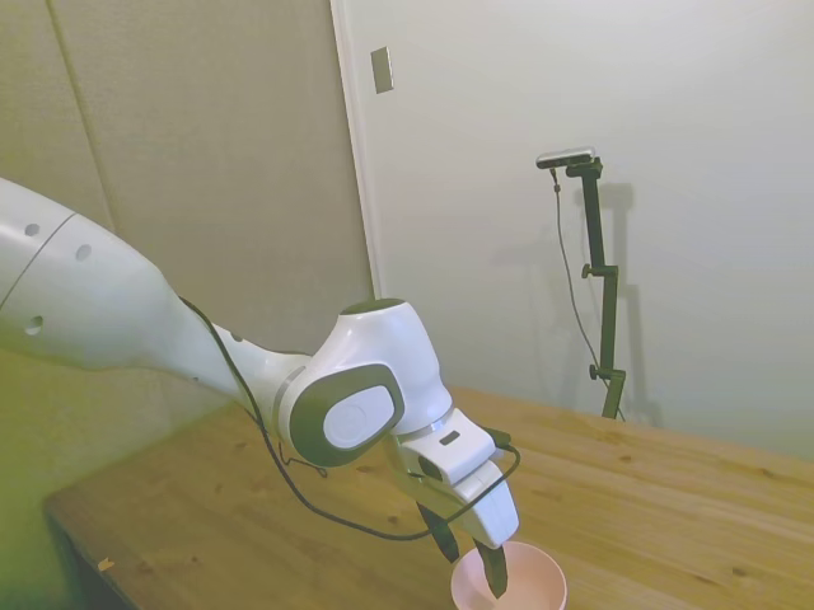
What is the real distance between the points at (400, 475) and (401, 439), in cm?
12.6
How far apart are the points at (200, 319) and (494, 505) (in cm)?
33.4
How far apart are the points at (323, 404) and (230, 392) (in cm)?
13.7
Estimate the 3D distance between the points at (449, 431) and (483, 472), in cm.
5.1
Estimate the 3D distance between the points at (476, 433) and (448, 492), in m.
0.074
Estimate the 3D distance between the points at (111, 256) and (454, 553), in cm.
50.7
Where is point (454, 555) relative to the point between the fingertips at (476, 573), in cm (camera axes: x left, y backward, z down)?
2.2, -3.3, -0.4
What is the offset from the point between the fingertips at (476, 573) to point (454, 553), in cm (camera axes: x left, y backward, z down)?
2.2, -3.3, -0.7
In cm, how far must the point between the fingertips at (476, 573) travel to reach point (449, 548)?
4.4
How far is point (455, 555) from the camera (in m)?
0.617
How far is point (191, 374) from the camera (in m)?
0.487
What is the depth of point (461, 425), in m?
0.508
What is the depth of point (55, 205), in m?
0.358
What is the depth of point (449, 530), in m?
0.612
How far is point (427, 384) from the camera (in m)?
0.499
